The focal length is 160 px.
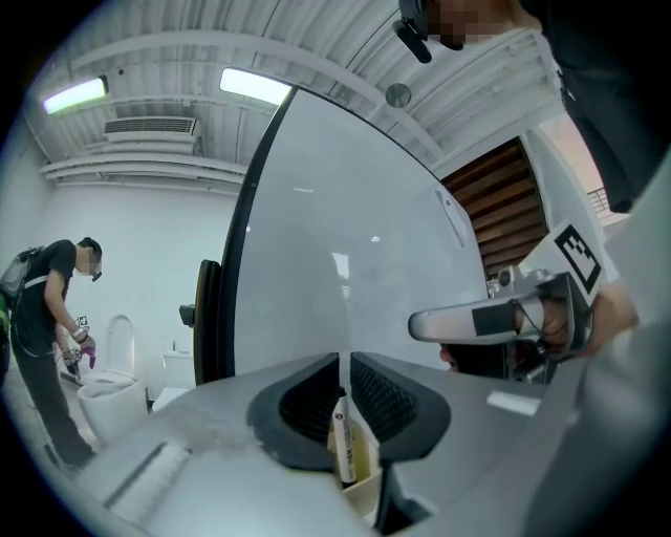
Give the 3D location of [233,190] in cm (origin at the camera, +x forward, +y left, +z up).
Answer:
(165.4, 133.1, 101.4)

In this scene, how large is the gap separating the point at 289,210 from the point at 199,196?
2289mm

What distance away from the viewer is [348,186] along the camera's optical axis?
28.1cm

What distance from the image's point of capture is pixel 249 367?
13.8 cm

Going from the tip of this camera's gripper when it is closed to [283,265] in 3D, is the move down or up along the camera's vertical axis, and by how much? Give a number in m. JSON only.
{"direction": "up", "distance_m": 0.059}

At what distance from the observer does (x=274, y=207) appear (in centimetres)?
19.4

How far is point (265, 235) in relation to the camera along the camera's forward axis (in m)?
0.180

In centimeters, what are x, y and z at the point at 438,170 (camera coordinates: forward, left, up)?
(145.3, -113.9, 114.6)

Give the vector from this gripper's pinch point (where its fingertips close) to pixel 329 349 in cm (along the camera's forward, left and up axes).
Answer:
(8.2, 2.0, -4.9)

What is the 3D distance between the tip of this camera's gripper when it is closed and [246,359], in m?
0.115

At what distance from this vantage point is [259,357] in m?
0.147

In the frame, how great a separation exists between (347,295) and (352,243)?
8.4 centimetres

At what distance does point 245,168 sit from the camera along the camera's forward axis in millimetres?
1372

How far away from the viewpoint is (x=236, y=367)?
131 millimetres

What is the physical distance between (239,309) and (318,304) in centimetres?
9.3

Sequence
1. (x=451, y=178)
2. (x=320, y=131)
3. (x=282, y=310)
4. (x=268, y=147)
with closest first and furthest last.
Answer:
(x=282, y=310)
(x=268, y=147)
(x=320, y=131)
(x=451, y=178)

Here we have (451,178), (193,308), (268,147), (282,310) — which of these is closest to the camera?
(193,308)

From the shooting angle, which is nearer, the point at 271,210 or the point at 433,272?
the point at 271,210

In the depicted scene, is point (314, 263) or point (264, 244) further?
point (314, 263)

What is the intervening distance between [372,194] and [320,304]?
0.254m

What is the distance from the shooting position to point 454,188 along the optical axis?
5.607 feet

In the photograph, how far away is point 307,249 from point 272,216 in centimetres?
6.3

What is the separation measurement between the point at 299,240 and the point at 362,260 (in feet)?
0.349

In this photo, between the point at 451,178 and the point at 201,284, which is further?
the point at 451,178

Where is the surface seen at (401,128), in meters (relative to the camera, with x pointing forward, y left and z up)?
(1.242, -0.640, 1.468)

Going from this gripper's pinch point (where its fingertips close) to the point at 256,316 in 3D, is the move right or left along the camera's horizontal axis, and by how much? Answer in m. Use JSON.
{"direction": "left", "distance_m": 0.097}

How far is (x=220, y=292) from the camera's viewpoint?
0.139 metres
